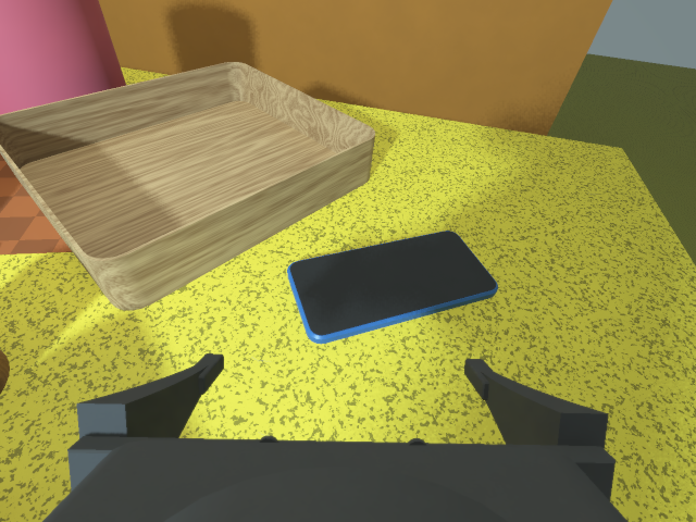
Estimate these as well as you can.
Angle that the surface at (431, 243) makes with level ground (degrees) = 0°
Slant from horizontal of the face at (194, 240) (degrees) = 90°
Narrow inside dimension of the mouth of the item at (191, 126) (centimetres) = 21.6 cm
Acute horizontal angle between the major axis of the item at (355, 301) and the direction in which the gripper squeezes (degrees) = 21°
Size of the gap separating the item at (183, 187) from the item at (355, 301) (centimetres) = 3.7 cm
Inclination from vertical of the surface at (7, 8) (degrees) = 1°
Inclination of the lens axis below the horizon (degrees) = 46°
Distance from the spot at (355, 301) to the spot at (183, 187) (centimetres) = 19.2 cm
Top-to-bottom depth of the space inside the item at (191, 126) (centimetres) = 4.4 cm
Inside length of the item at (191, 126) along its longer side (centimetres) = 24.0 cm
